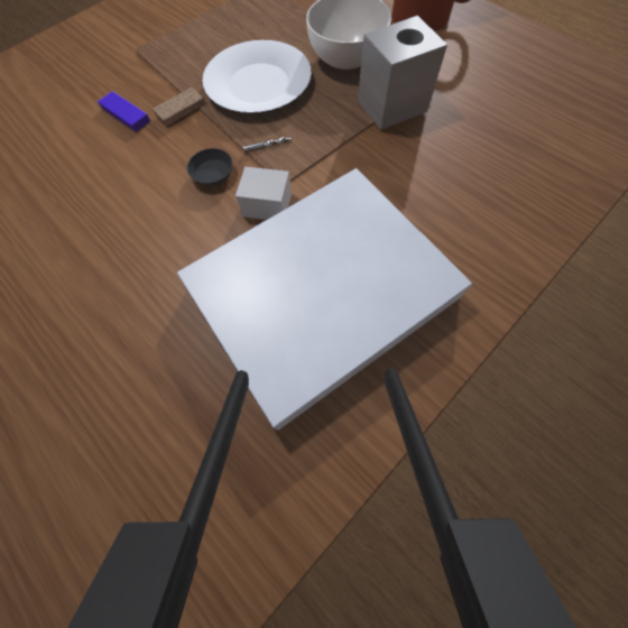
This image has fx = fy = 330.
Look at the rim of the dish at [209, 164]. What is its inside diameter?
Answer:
About 0.05 m.
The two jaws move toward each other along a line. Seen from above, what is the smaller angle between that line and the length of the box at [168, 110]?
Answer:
About 40°.
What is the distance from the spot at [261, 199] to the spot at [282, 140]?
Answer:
About 0.12 m.
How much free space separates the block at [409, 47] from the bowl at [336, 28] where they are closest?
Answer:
About 0.03 m.
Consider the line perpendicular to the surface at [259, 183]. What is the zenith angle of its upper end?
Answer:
About 0°.
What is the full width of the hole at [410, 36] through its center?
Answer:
About 0.03 m.
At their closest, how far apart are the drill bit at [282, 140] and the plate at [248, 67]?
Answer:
About 0.04 m.
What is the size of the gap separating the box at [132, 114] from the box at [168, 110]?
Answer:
About 0.01 m.
